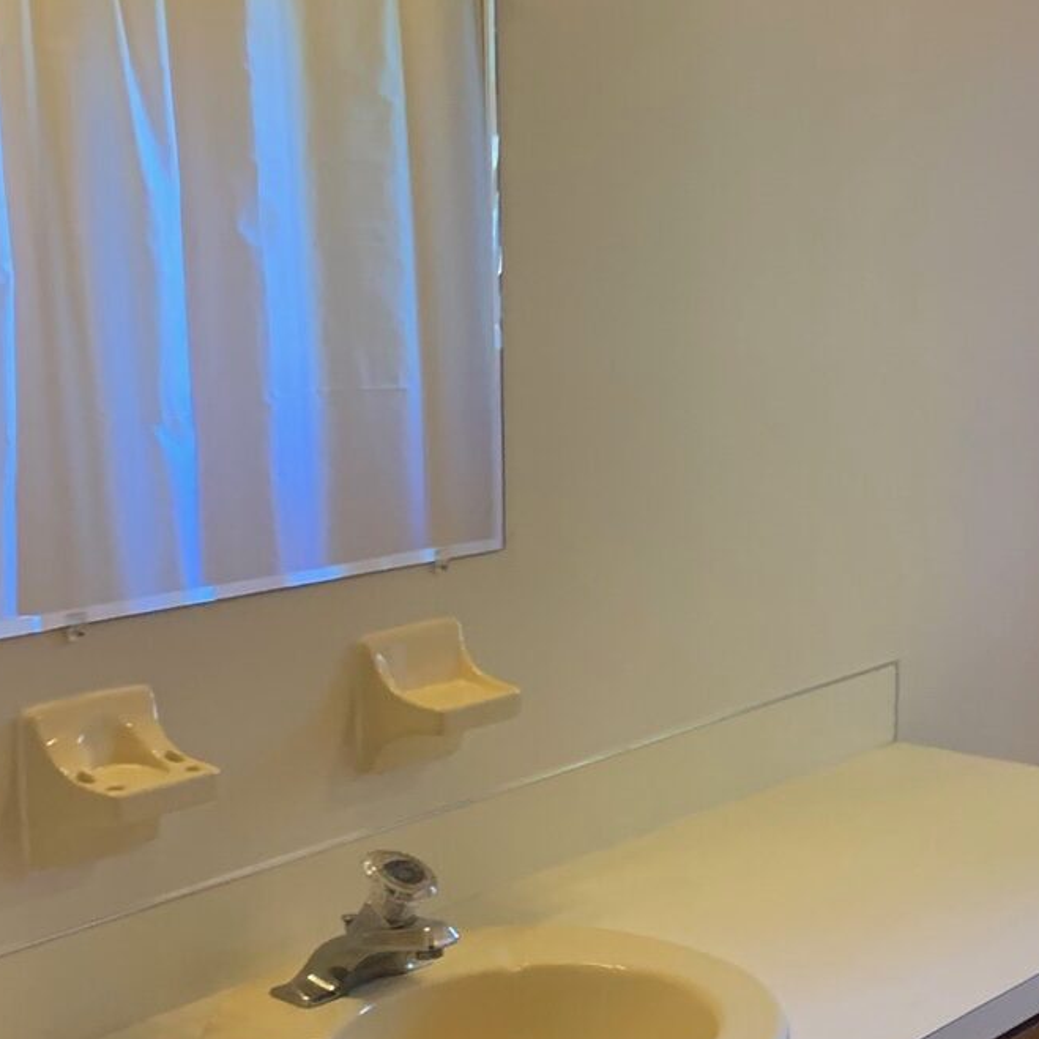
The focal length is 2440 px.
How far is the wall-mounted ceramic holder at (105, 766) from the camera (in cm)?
188.7
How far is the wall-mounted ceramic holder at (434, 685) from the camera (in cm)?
219.1
